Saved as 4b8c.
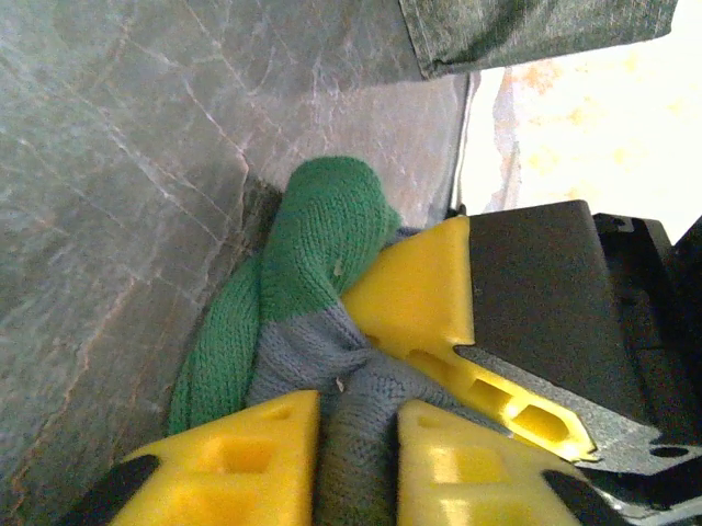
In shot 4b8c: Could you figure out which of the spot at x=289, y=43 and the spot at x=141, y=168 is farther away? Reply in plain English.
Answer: Ranking the spot at x=289, y=43 and the spot at x=141, y=168 by depth, the farther comes out as the spot at x=289, y=43.
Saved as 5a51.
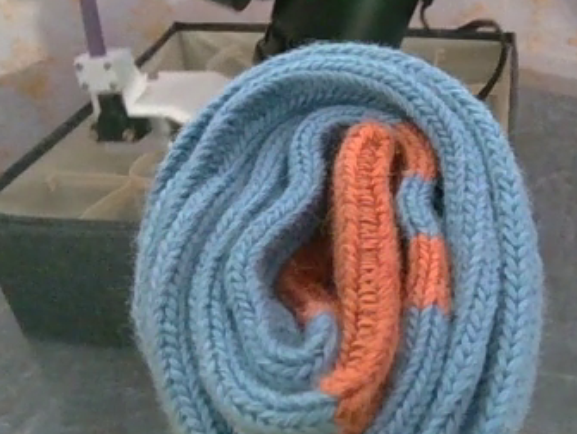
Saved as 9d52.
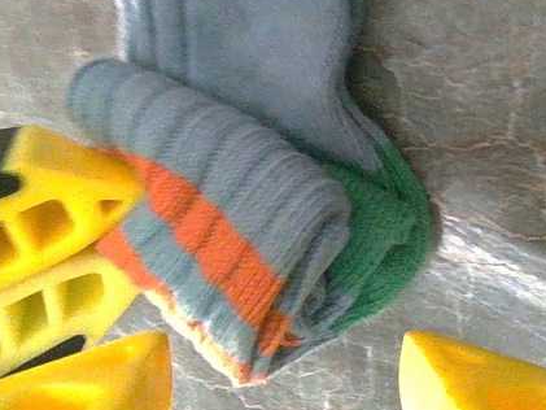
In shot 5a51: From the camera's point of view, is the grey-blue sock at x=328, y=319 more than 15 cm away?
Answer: No
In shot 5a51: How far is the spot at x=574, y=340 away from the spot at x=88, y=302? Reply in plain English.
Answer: The estimated distance from the spot at x=88, y=302 to the spot at x=574, y=340 is 30.8 cm.
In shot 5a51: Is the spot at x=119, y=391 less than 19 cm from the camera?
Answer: No
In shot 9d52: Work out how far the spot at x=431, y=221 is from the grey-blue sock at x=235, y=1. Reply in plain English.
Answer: The 3D distance between the spot at x=431, y=221 and the grey-blue sock at x=235, y=1 comes to 7.4 cm.
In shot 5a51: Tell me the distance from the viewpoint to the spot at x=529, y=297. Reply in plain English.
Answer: The spot at x=529, y=297 appears at a camera distance of 6.5 cm.
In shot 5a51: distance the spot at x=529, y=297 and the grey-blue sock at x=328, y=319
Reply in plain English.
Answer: The actual distance between the spot at x=529, y=297 and the grey-blue sock at x=328, y=319 is close to 2.0 cm.
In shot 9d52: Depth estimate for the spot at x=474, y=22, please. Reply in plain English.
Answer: The spot at x=474, y=22 sits 9.8 cm from the camera.
